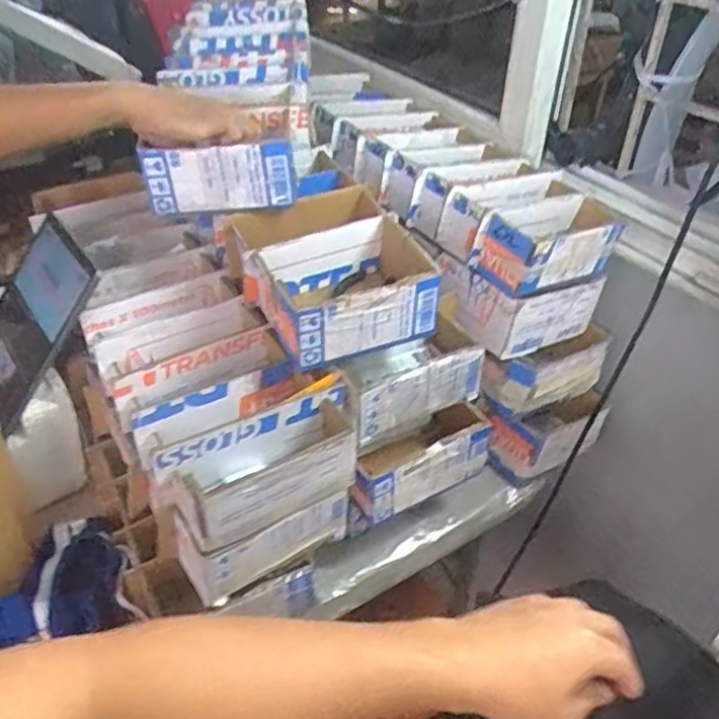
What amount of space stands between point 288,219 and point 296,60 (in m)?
0.256

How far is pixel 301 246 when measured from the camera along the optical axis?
70.4 cm

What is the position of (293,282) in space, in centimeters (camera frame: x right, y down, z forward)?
(-7.2, -8.4, 72.9)

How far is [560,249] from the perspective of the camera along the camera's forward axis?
0.712 metres

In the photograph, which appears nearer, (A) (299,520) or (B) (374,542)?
(A) (299,520)

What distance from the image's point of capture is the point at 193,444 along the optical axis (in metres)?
0.586

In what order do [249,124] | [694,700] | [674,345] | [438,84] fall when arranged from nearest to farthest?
1. [694,700]
2. [249,124]
3. [674,345]
4. [438,84]

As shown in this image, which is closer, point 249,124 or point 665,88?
point 249,124

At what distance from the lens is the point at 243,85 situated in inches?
32.47

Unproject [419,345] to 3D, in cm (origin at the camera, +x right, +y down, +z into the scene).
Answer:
(6.9, -1.6, 77.3)

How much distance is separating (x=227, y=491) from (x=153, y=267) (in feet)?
1.250

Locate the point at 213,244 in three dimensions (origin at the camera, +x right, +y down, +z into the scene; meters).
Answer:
(-0.180, -0.141, 0.827)

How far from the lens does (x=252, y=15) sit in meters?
1.063

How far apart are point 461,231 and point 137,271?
1.282 ft

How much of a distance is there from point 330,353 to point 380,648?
12.35 inches

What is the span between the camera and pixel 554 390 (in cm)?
82.2

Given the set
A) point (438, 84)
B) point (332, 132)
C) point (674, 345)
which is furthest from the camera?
point (438, 84)

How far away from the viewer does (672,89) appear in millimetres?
875

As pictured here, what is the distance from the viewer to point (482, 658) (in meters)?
0.406

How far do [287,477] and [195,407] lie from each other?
0.125 meters

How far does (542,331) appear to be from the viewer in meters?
0.797

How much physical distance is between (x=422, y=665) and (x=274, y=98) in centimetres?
62.8

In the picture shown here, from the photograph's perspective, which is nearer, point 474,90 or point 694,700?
point 694,700
